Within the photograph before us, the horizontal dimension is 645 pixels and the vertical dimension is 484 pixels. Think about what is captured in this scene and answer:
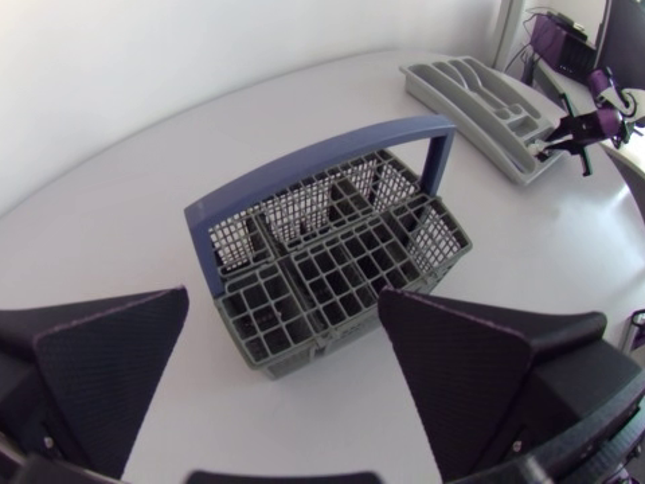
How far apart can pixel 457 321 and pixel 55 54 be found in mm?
624

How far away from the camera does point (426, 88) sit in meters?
0.533

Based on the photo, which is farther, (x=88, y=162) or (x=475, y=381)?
(x=88, y=162)

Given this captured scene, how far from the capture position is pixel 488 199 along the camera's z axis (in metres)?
0.448

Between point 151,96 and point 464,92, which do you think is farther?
point 464,92

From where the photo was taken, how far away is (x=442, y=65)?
600 mm

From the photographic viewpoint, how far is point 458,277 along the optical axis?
0.374 metres

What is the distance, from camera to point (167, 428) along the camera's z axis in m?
0.258

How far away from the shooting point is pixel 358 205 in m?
0.285

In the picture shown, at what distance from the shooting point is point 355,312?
9.13 inches

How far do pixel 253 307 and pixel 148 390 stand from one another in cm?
15.5

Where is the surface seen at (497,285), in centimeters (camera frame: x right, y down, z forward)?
(24.3, 6.3, 36.9)

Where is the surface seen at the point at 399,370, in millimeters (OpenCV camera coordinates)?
(89, 143, 312)

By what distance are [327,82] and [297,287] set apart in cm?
53.9

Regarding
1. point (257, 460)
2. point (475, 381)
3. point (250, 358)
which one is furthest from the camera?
point (257, 460)

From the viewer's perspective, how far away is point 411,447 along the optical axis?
0.265 meters

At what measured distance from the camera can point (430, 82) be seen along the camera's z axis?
1.970 feet

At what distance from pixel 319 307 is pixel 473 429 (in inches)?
6.68

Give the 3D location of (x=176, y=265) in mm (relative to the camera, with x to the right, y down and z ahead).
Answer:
(-189, 33, 365)

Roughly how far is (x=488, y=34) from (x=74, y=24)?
1.494 metres

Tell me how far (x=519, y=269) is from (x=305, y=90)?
0.528 meters

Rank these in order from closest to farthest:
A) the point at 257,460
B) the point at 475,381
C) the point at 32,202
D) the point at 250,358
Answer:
the point at 475,381 → the point at 250,358 → the point at 257,460 → the point at 32,202
